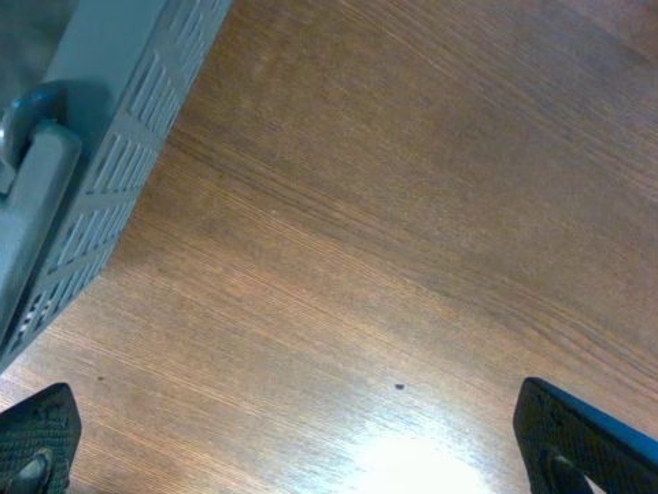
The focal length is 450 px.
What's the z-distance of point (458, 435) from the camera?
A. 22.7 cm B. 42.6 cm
B
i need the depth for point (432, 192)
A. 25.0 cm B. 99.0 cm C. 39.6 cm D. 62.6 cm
C
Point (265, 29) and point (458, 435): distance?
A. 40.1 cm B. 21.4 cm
A
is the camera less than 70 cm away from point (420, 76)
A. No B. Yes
B
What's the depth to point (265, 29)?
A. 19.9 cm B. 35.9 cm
B
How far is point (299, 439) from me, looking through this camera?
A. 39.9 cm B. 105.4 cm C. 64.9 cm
A
